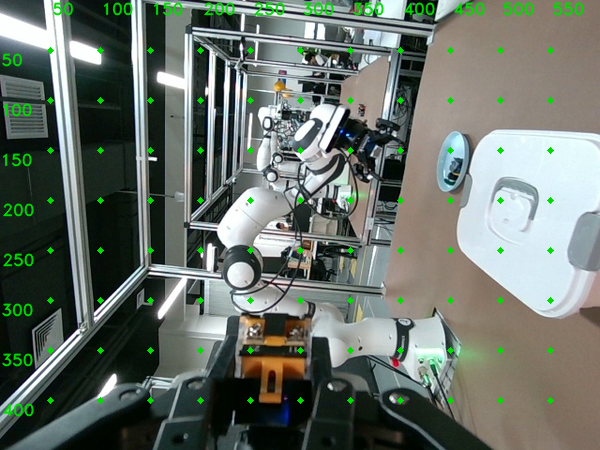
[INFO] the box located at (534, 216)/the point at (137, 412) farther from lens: The box located at (534, 216)
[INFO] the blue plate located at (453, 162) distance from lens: 1087mm
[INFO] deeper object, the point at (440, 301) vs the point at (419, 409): The point at (440, 301)
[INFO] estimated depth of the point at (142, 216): 1681mm
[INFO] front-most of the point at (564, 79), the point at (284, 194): The point at (564, 79)
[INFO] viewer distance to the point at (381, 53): 2172mm
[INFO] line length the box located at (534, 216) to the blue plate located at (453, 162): 614mm
